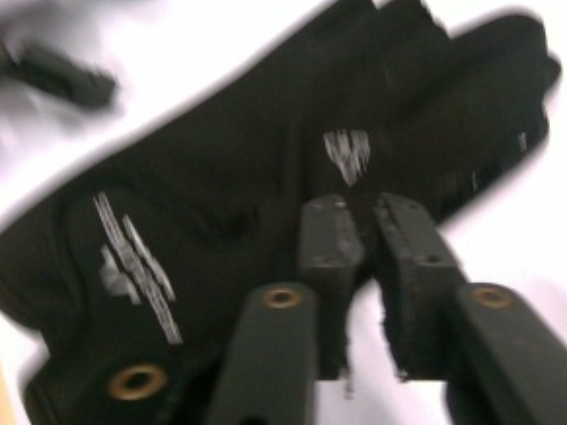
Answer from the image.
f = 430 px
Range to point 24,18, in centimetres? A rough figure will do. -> Roughly 27 centimetres.
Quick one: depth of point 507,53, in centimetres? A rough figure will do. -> Looks like 18 centimetres.
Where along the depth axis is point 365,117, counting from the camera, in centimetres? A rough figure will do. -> The depth is 18 centimetres.
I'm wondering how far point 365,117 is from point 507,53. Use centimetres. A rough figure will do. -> About 7 centimetres, straight-line.
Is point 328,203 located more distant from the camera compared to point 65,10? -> no
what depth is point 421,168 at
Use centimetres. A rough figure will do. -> Looks like 17 centimetres.
